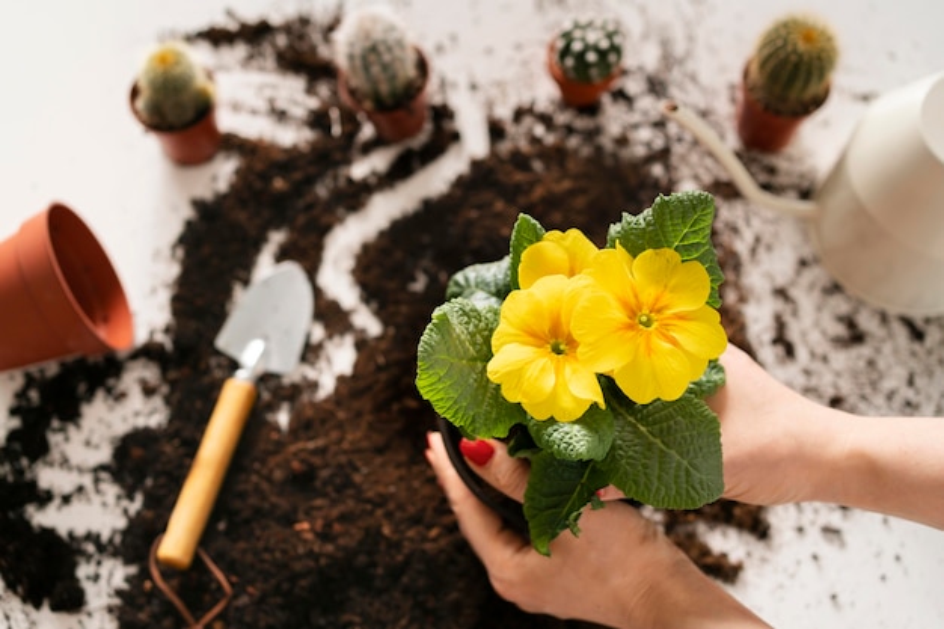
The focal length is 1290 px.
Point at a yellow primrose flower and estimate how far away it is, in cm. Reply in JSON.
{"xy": [647, 323], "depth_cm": 53.0}
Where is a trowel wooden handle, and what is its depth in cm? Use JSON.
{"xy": [205, 474], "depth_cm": 74.8}
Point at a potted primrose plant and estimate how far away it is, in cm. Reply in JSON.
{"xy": [588, 361], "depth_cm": 52.6}
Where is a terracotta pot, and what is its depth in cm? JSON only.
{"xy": [392, 116], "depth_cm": 82.5}
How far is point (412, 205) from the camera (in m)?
0.833
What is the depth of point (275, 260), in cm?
82.5
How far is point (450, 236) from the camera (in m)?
0.821
